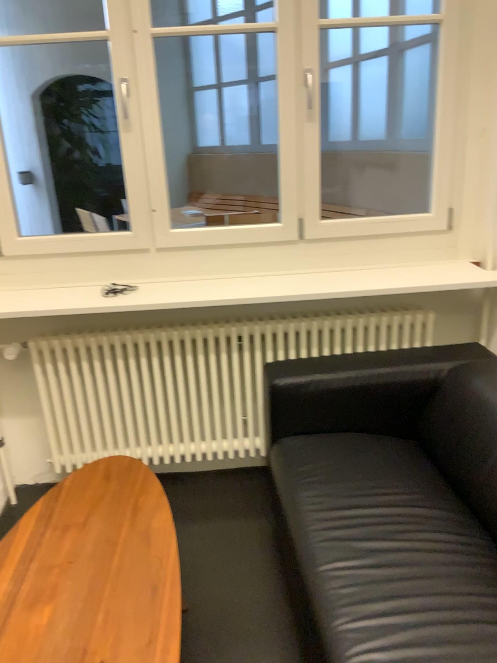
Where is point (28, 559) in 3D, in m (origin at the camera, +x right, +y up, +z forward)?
(-0.59, -0.64, 1.50)

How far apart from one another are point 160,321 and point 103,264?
385 millimetres

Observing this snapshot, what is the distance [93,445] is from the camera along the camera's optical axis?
2.31 meters

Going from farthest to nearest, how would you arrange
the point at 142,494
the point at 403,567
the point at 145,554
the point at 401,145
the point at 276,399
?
the point at 401,145
the point at 276,399
the point at 142,494
the point at 145,554
the point at 403,567

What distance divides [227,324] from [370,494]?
875mm

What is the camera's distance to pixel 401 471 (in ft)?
5.76

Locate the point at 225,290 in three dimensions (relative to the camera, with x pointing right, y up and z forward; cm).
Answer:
(-8, 13, 211)

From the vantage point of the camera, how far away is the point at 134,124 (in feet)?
6.93

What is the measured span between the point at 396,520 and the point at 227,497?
3.22 feet

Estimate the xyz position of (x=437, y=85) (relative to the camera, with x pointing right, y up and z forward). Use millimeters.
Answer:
(796, 1000, 2314)

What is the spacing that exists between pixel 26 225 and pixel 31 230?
0.03 m

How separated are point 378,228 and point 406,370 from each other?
2.06 ft

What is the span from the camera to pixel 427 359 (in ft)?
6.74

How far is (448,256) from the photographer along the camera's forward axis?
7.67 feet

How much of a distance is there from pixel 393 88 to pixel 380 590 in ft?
9.95

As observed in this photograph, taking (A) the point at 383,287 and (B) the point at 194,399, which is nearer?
(A) the point at 383,287

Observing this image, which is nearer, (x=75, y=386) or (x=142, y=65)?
(x=142, y=65)

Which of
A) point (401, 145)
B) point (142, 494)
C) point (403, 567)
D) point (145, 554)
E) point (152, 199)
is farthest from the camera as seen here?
point (401, 145)

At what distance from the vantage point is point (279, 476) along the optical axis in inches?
71.2

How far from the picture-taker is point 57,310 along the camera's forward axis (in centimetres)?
206

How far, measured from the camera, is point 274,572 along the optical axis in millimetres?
1937

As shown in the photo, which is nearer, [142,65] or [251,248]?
[142,65]

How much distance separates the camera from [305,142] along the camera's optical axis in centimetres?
216
